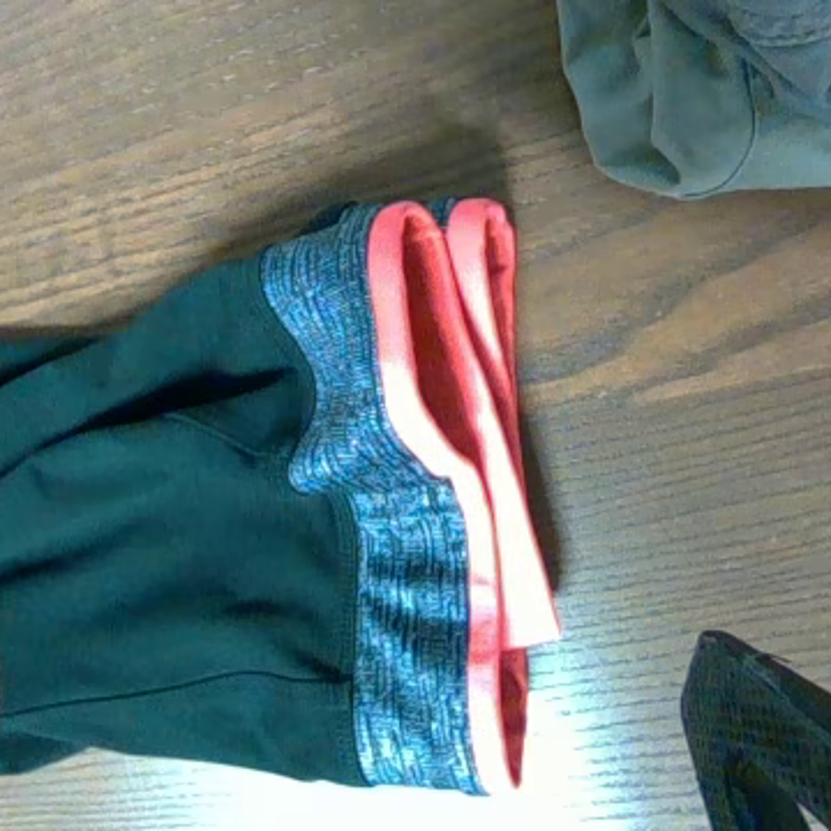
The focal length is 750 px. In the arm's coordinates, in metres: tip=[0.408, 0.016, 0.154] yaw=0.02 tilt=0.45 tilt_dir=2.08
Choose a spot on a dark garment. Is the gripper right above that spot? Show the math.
Dark garment: at (746, 93)
Spot straight below the gripper: (440, 515)
Gap right in the image ≈ 0.078 m
Gap up in the image ≈ 0.116 m
Image right, in the arm's axes = (cos(yaw), sin(yaw)) = (cos(0.02), sin(0.02)) = (1.000, 0.020)
Image up, in the arm's axes = (-sin(yaw), cos(yaw)) = (-0.020, 1.000)
Move = gap right × image right + gap up × image up = 0.078 × (1.000, 0.020) + 0.116 × (-0.020, 1.000) = (0.076, 0.118) m
Goal = tip + move = (0.408, 0.016) + (0.076, 0.118) = (0.484, 0.134) m
Length of the move = √(0.076² + 0.118²) = 0.140 m
Lined up (within 0.02 m)? 0.140 ≥ 0.02, so no
